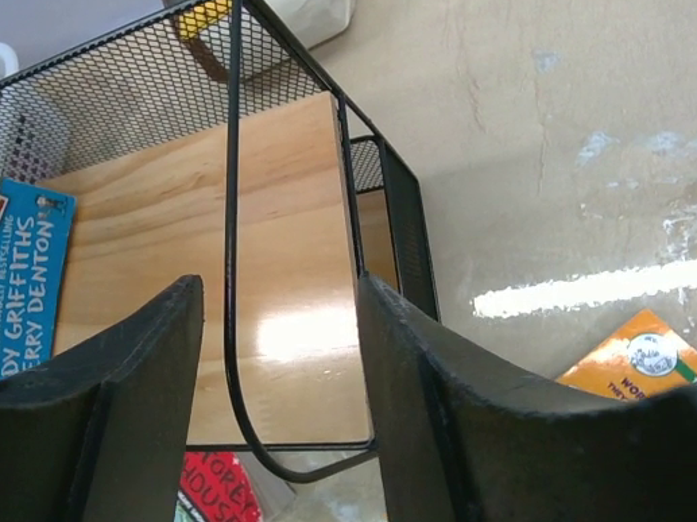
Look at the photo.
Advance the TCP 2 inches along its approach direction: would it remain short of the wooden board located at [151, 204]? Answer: Yep
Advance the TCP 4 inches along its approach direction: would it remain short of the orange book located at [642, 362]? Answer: Nope
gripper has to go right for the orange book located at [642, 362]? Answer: Yep
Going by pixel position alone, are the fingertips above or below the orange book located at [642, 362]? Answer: Above
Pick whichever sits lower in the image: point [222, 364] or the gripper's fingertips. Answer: Point [222, 364]
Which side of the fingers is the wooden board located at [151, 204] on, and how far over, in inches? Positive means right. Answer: -2.6
